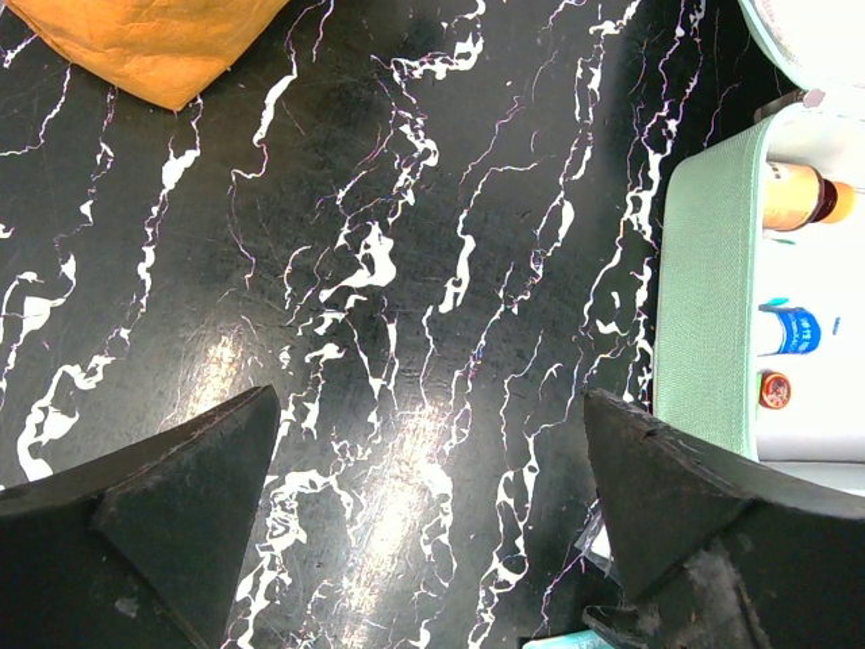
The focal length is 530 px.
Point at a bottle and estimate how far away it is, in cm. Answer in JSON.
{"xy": [800, 196], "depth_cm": 33.0}
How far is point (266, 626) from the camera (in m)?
0.305
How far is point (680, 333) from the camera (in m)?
0.334
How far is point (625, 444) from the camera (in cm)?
11.6
